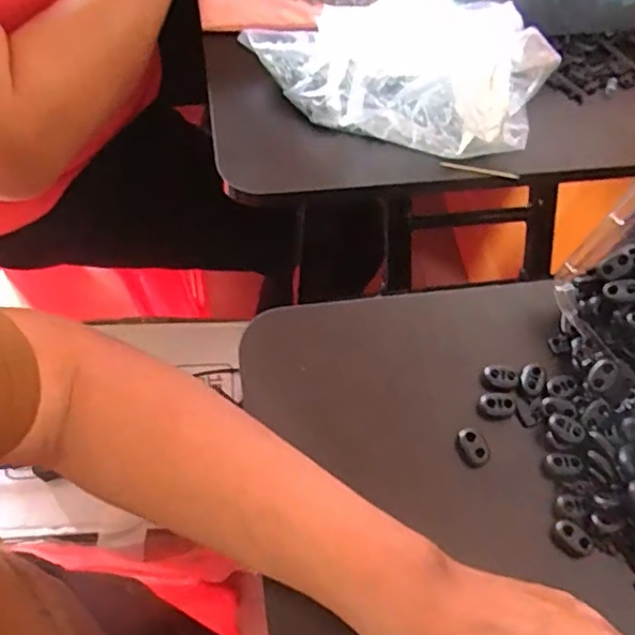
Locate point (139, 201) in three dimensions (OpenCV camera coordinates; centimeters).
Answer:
(-19.9, -12.9, 69.3)

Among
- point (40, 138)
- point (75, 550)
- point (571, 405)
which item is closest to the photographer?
point (571, 405)

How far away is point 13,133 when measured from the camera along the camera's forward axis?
17.09 inches

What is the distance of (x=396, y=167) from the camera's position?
1.493 ft

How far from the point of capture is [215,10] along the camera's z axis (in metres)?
0.507

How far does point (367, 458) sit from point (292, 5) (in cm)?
40.1

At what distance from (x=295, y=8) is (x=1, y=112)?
262mm

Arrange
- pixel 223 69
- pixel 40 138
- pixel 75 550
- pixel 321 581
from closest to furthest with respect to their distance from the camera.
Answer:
pixel 321 581, pixel 40 138, pixel 223 69, pixel 75 550

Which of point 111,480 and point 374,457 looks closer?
point 111,480

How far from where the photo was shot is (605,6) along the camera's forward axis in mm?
516

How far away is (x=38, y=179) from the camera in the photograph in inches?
18.75

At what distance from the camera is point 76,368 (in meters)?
0.283

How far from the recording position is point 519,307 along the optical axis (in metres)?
0.399

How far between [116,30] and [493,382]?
384 mm

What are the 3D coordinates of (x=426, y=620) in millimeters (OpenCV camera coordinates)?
(48, 132, 262)

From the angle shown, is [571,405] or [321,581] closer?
[321,581]

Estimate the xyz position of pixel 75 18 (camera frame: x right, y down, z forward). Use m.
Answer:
(-0.177, -0.219, 0.458)

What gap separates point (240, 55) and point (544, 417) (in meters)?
0.363

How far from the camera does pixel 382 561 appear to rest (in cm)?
27.1

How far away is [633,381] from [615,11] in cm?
34.4

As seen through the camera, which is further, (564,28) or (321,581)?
(564,28)

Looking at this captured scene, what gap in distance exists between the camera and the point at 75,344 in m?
0.289

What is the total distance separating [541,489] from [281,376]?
0.551ft
